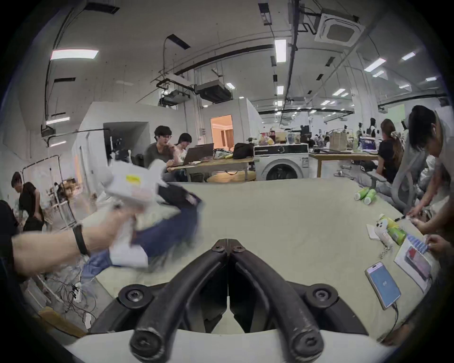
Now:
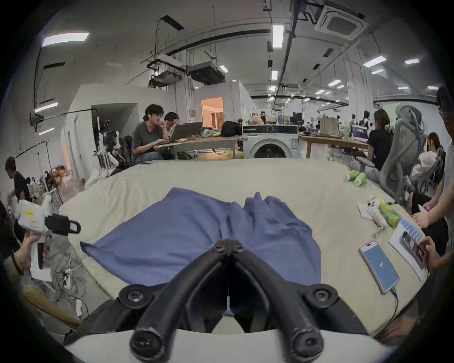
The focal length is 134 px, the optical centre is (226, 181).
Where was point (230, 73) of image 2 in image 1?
[237, 90]
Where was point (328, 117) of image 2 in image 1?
[336, 133]
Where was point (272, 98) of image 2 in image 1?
[279, 113]
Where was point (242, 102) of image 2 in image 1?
[250, 119]
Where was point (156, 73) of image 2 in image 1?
[166, 92]
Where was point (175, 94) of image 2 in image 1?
[184, 113]
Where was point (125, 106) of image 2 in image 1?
[136, 124]
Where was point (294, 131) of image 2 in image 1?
[304, 150]
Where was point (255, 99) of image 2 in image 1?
[262, 114]
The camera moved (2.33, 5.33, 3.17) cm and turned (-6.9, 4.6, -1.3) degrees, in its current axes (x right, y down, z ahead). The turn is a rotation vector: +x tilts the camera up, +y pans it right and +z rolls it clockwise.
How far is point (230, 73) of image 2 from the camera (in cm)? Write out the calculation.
Same point in image 1: (237, 90)
Lens distortion: too large to triangulate
Depth by eye ≈ 626.0 cm
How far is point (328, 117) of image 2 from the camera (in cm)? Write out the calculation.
Same point in image 1: (336, 133)
Lens distortion: too large to triangulate
Depth by eye ≈ 103.4 cm
